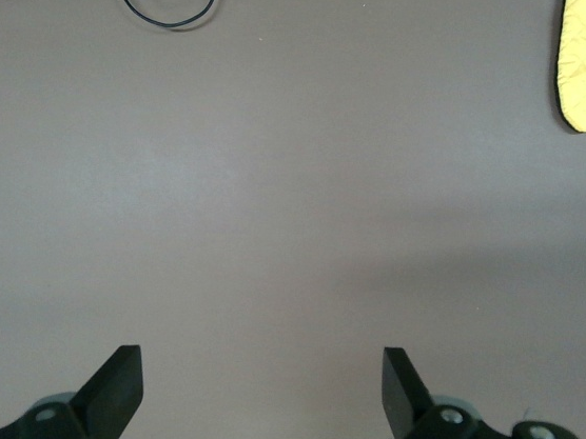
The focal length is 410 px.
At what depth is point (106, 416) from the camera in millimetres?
122

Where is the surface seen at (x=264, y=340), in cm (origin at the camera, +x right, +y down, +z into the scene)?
(-4.4, 18.3, 61.7)

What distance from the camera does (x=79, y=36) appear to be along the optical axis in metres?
0.594

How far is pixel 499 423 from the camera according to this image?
62.0 centimetres

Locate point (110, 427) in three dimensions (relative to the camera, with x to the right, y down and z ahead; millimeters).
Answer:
(-56, 64, 124)

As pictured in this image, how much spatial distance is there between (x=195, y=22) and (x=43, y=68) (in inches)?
9.36

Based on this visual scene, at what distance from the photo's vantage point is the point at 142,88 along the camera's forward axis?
59.7 centimetres

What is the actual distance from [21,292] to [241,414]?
1.272 ft

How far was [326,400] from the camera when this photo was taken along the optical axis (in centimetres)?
62.2

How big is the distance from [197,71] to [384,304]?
0.442m

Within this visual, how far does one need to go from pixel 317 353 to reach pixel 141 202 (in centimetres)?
34.8

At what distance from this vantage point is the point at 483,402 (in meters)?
0.618

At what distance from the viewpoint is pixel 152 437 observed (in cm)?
63.0

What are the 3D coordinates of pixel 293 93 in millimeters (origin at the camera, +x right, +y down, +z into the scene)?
(1, -184, 594)

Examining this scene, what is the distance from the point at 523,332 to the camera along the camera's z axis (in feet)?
2.004

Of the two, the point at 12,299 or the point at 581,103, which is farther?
the point at 12,299

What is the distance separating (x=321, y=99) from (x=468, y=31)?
9.12 inches

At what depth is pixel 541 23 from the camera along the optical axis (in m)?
0.582

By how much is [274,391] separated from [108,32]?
592 mm
